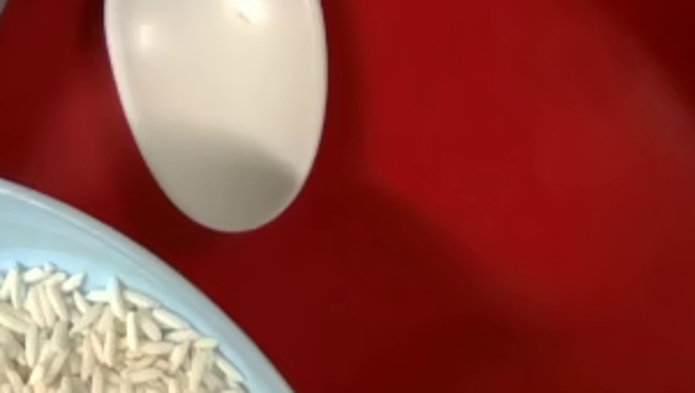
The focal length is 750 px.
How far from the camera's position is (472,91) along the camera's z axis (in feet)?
0.402

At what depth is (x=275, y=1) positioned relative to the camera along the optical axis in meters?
0.113

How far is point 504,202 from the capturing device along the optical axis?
4.81 inches

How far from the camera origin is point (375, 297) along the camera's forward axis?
12.2cm

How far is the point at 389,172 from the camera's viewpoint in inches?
4.81

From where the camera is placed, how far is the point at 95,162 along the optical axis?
122 millimetres

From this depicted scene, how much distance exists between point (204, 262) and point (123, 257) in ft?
0.064

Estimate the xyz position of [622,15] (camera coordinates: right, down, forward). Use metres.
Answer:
(0.043, -0.028, 0.123)

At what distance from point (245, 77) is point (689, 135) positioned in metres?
0.071

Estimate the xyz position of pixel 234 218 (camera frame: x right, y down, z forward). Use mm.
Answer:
(-17, 3, 114)

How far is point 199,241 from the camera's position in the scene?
12.2 cm

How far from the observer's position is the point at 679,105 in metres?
0.122

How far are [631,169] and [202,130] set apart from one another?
0.224 feet

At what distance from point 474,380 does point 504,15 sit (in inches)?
2.32

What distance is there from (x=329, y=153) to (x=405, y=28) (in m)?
0.023

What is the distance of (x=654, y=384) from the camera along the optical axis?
122mm

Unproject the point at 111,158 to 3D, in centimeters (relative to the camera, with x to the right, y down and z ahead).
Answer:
(-3.8, -0.6, 12.2)

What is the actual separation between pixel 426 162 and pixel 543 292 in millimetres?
29
